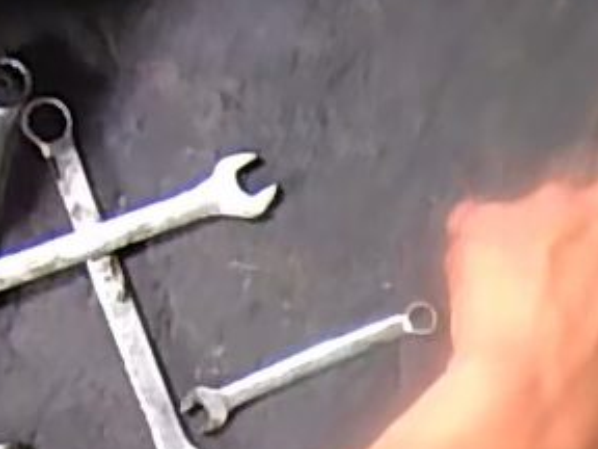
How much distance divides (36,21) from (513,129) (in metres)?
0.42

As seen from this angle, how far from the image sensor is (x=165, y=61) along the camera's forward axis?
3.381 ft

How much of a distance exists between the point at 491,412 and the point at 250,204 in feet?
2.31

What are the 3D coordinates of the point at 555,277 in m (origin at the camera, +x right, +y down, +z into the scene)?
(0.078, 0.016, 0.349)

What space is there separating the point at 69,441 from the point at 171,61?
0.34m

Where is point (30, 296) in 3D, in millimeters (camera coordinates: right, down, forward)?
(-233, 63, 1045)

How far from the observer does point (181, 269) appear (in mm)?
1029

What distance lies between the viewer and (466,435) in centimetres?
31.3

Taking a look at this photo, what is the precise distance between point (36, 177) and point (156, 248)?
0.12 metres

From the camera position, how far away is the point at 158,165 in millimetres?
1026

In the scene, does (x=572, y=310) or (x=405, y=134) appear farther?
(x=405, y=134)

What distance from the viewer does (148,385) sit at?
3.389 ft

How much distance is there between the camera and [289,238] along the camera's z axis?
1.01m

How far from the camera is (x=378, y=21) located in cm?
100.8

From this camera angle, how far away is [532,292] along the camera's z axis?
350 mm

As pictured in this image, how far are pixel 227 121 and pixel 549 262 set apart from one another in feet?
2.25

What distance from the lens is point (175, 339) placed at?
103.3 cm

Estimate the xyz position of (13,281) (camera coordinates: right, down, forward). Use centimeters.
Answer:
(-24.4, 5.0, 103.4)

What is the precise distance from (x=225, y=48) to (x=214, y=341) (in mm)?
254
